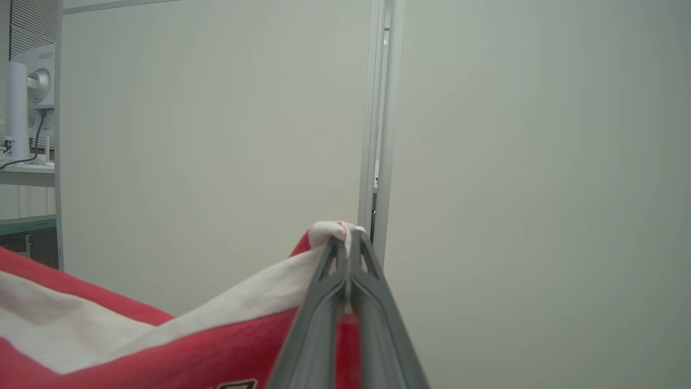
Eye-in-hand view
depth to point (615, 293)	22 in
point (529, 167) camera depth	23 in
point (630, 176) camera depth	21 in
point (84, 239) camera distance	33 in
